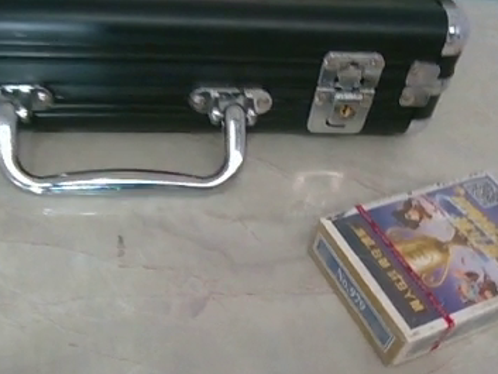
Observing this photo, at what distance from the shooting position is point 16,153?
22.7cm

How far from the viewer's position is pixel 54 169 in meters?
0.24

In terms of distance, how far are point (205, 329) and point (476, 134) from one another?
0.617 ft

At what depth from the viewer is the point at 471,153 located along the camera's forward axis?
289mm

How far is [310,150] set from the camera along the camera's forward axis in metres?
0.27

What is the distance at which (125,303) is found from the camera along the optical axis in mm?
199

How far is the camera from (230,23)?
0.23 metres

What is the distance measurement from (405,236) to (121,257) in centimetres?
11.0

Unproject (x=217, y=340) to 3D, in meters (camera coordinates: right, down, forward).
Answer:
(-0.011, 0.055, 0.192)

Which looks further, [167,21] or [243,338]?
[167,21]

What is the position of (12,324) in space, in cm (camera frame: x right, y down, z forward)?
(-8.3, 4.8, 18.6)

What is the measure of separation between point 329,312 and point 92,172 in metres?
0.11

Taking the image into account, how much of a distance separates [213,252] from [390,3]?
12.9cm

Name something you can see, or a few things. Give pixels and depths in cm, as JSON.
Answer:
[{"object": "silver handle", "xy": [119, 179], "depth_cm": 22.9}]

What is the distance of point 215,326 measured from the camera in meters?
0.20

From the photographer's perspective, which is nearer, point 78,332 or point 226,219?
point 78,332

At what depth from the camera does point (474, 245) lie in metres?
0.22

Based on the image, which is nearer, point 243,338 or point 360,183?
point 243,338
